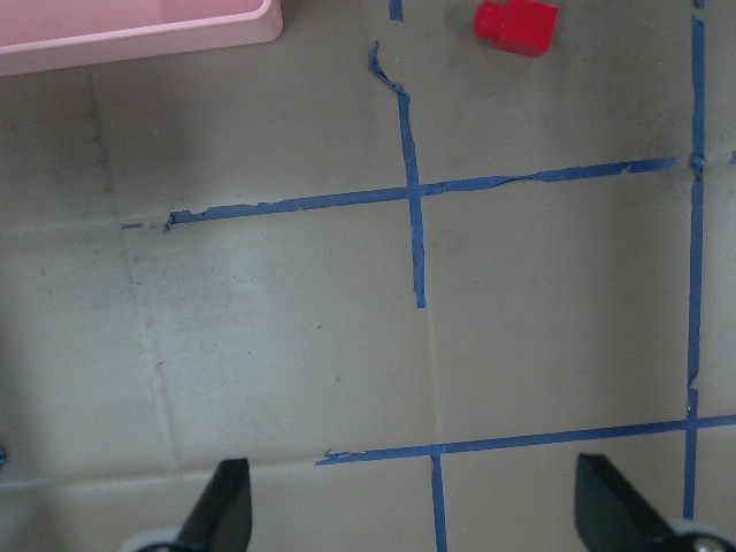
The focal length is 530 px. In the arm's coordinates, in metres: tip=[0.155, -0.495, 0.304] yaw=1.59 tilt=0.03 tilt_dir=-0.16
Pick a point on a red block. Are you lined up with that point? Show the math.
Red block: pixel (520, 25)
Spot straight below the gripper: (386, 291)
Offset right in the picture: about 0.100 m
Offset up in the picture: about 0.204 m
Picture right, in the arm's axes = (cos(yaw), sin(yaw)) = (cos(1.59), sin(1.59)) = (-0.019, 1.000)
Picture up, in the arm's axes = (-sin(yaw), cos(yaw)) = (-1.000, -0.019)
Move = offset right * picture right + offset up * picture up = 0.100 * (-0.019, 1.000) + 0.204 * (-1.000, -0.019) = (-0.206, 0.096) m
New position = tip + move = (0.155, -0.495) + (-0.206, 0.096) = (-0.051, -0.399) m
Length of the move = sqrt((-0.206)^2 + 0.096^2) = 0.227 m
Lined up (within 0.02 m)? 0.227 >= 0.02, so no
